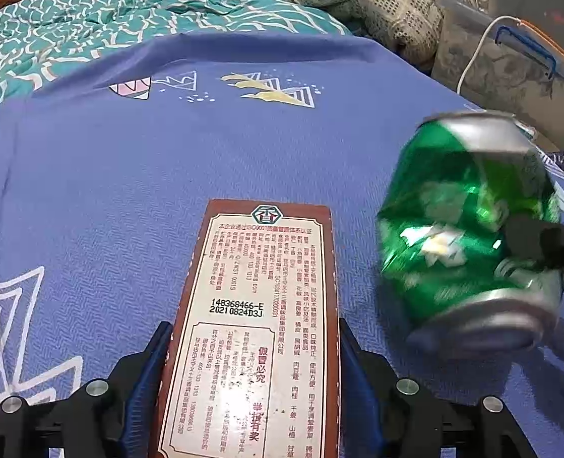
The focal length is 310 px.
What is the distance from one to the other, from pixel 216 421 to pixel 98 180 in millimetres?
184

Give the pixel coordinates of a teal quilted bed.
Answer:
[121, 15]

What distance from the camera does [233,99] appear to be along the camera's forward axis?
0.993ft

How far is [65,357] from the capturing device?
10.5cm

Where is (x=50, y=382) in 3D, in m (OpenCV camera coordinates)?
(-0.101, 0.066, 0.095)

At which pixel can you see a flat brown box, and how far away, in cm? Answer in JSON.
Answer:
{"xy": [257, 338], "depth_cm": 9.9}

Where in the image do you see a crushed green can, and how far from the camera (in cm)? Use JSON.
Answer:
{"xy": [471, 232], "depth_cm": 11.0}

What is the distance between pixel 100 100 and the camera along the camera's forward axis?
0.969 ft

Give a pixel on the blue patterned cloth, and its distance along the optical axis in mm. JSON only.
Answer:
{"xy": [70, 197], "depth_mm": 175}

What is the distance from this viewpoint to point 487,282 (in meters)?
0.10

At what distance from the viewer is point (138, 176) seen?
0.20 meters

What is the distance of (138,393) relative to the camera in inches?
2.73

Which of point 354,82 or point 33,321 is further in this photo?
point 354,82

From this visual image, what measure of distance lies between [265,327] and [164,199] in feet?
0.38

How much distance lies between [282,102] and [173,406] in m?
0.29

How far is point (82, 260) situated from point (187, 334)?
3.49 inches

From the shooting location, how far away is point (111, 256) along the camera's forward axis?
0.482ft

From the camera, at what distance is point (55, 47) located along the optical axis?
512 millimetres

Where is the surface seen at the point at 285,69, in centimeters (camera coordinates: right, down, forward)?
(0.9, -23.3, 41.0)

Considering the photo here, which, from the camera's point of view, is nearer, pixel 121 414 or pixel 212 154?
pixel 121 414
